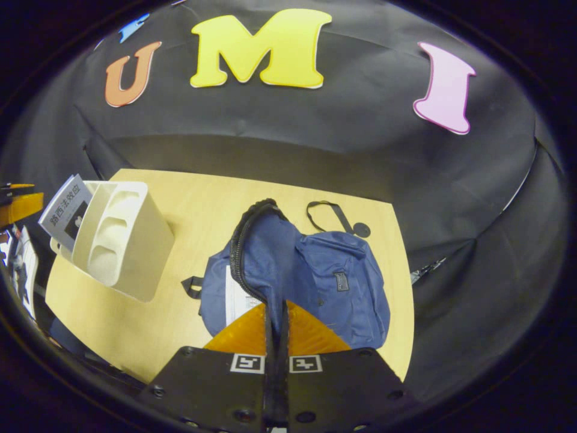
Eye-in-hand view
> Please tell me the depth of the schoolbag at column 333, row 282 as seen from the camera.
About 391 mm
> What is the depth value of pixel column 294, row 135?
About 487 mm
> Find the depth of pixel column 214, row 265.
About 391 mm
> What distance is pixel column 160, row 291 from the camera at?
About 352 mm
